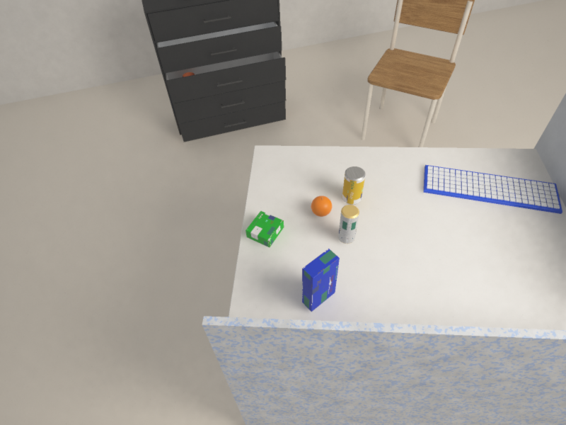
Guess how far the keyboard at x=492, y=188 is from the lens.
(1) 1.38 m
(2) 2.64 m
(1)
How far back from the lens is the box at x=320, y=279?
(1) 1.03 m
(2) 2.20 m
(1)
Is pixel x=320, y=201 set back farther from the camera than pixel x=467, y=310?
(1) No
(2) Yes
(2)
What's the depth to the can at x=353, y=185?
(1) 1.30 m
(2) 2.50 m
(1)
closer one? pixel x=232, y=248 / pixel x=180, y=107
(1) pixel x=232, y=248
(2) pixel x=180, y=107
(1)
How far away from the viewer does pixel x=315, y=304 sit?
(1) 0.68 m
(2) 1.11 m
(2)
